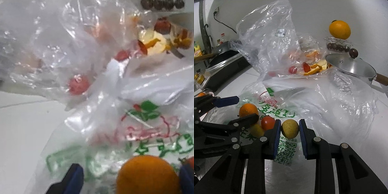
Give the depth of the point at (31, 138) relative to the camera.
A: 31.8 cm B: 19.7 cm C: 12.2 cm
B
Which object, the point at (161, 83) or the orange at (147, 184), has more distance to the camera?
A: the point at (161, 83) B: the orange at (147, 184)
A
Estimate how far from the lens the point at (175, 163) is.
A: 6.9 cm B: 3.5 cm C: 13.5 cm D: 26.6 cm
C
